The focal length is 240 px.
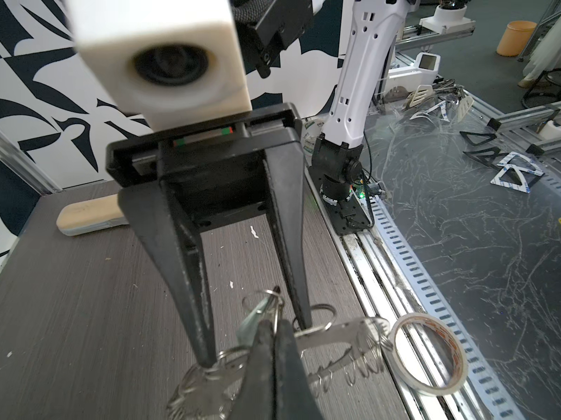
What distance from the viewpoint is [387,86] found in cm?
73.0

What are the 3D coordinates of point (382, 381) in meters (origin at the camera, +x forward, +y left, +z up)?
(0.339, -0.140, -0.222)

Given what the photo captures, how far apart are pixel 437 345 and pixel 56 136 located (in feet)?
3.04

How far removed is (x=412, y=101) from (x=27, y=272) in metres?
1.05

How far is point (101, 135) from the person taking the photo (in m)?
0.62

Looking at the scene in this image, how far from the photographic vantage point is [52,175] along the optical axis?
2.157 feet

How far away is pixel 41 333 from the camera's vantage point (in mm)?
411

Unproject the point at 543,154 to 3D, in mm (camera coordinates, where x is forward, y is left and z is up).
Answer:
(550, -599, 119)

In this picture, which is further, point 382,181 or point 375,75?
point 382,181

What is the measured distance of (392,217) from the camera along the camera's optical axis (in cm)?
49.7

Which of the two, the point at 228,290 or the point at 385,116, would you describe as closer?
the point at 228,290

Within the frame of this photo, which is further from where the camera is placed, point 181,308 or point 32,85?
point 32,85

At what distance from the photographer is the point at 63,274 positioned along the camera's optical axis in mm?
478

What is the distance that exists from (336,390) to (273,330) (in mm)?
326

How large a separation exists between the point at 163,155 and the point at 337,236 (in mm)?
414

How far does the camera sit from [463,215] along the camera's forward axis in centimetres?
48.3

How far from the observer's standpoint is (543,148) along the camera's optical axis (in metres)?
0.55

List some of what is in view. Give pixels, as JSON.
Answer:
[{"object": "keyring", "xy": [335, 336]}]
